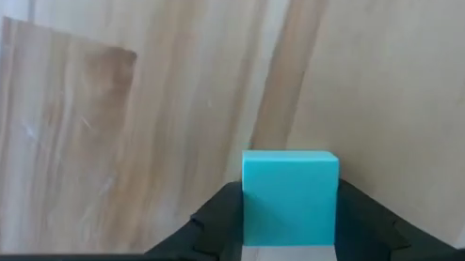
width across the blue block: 28 millimeters
